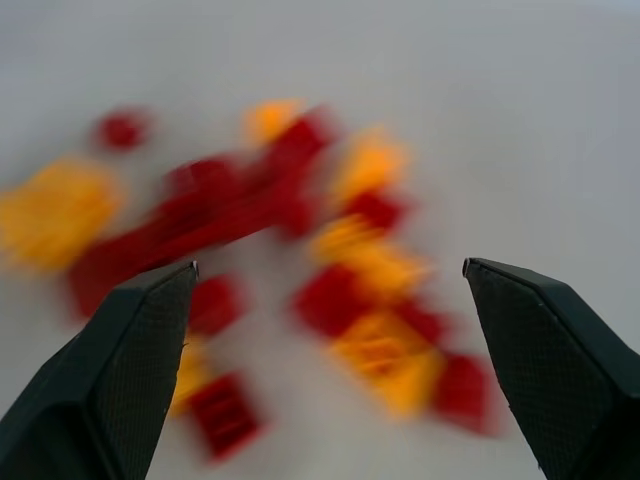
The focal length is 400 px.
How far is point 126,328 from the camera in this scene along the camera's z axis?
0.213ft

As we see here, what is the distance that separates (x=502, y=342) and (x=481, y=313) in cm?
1.3

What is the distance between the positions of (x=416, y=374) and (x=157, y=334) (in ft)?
0.400

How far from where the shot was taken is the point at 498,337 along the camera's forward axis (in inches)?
3.47

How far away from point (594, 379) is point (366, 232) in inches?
5.64

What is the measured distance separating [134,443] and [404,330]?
0.417 feet

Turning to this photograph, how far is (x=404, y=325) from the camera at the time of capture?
17.5 centimetres

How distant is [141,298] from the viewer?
0.233ft

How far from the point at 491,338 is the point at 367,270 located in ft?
0.316

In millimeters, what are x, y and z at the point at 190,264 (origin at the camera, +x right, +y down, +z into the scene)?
(-33, 7, 104)

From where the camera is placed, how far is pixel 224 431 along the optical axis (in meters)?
0.157

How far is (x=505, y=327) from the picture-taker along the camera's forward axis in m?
0.085

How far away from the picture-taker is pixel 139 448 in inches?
2.79

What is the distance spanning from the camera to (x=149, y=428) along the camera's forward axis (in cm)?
7.5

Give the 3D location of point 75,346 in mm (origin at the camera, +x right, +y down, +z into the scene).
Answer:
(-39, 17, 63)

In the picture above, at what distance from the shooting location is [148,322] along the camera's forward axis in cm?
7.3

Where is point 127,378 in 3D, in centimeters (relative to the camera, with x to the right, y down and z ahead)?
(-3.2, 2.3, 6.6)

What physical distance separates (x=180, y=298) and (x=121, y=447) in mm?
34
